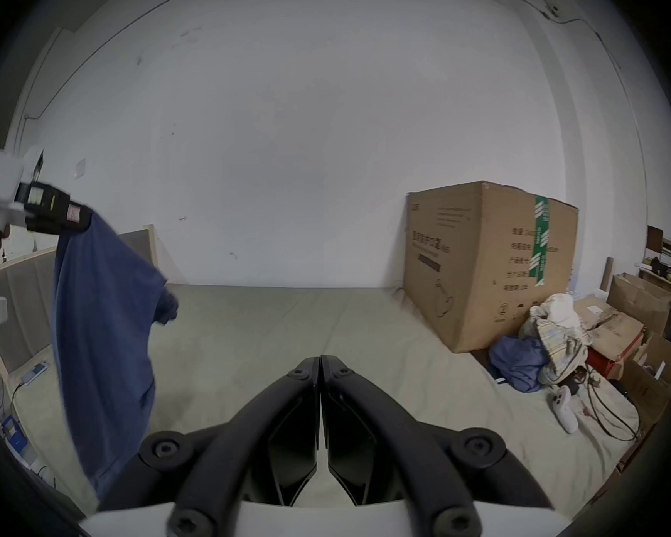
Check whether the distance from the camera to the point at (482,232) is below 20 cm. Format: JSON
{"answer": false}
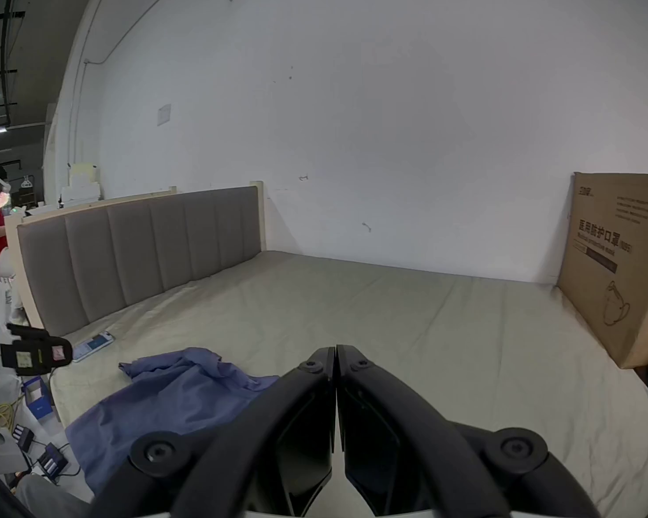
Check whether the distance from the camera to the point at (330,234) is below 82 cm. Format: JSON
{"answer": false}
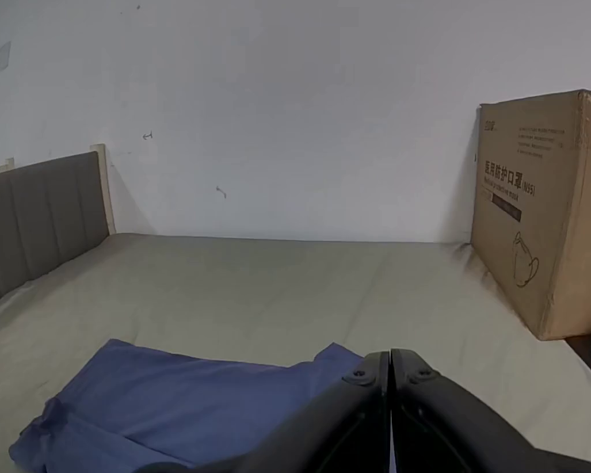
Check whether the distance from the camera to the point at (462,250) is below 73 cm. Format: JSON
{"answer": false}
